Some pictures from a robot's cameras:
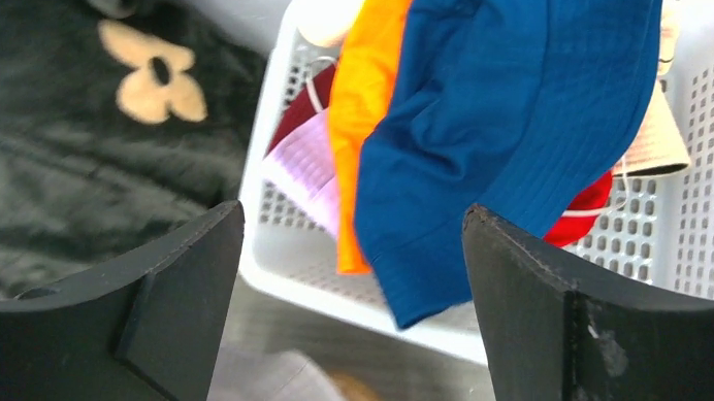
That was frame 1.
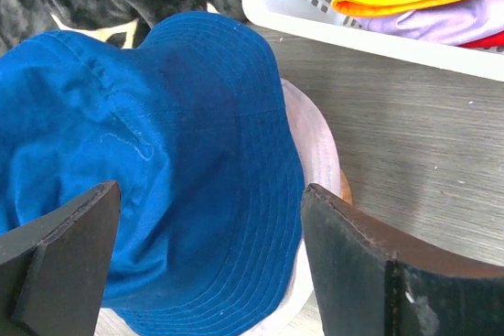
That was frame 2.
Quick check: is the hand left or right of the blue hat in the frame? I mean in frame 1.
left
